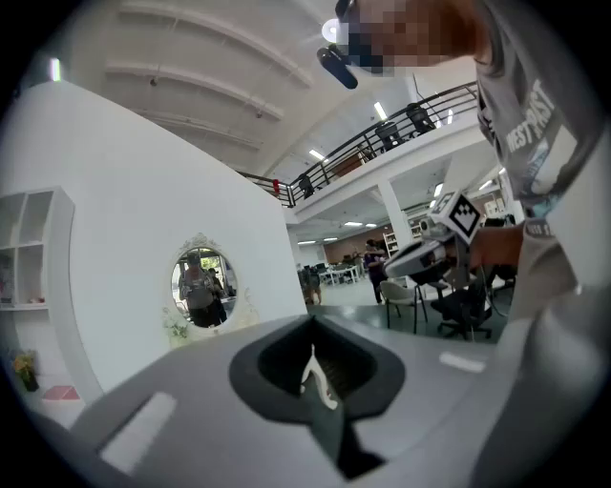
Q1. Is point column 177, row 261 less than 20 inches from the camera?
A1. nope

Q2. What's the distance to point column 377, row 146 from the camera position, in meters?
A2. 2.992 meters or so.

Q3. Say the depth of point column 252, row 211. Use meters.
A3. Somewhere near 1.405 meters.

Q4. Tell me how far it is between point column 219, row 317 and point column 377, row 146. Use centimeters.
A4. Just about 444.8 centimeters.

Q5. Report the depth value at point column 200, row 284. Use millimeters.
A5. Somewhere near 900 millimeters.

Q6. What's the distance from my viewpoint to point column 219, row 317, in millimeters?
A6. About 920 millimeters.

